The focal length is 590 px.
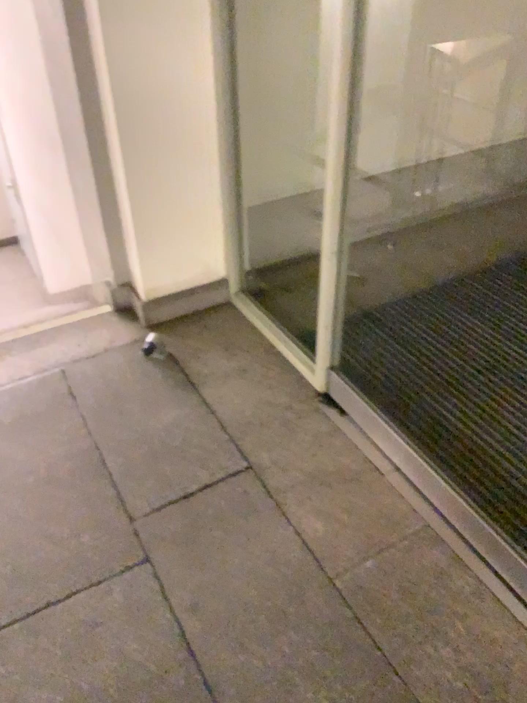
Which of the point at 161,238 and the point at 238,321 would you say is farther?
the point at 238,321

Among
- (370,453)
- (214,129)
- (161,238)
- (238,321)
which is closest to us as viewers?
(370,453)

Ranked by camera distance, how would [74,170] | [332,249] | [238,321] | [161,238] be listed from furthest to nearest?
[74,170] > [238,321] > [161,238] > [332,249]

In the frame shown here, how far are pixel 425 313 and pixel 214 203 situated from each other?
0.93 meters

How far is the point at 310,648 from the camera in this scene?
1276 mm

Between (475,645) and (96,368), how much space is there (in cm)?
145

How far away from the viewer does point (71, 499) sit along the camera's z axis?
5.28ft

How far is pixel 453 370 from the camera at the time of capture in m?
2.05

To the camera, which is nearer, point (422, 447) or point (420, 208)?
point (422, 447)

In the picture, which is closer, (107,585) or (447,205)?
(107,585)

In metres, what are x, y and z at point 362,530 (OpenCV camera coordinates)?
(0.26, 0.48, 1.52)

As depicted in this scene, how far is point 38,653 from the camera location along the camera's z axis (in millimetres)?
1280

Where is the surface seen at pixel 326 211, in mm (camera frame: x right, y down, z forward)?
(168, -345, 1534)

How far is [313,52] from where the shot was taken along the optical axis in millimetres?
2092

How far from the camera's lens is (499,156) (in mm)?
2887

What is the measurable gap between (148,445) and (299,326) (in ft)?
2.41

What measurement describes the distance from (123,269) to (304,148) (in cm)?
85

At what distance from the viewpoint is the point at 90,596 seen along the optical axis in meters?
1.38

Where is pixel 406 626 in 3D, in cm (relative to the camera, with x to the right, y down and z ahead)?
(32, 63, 131)

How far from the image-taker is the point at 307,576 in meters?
1.41

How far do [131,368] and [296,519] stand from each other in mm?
862

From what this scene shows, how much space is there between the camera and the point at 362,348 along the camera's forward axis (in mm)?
2139

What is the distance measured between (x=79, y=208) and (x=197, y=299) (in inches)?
29.3
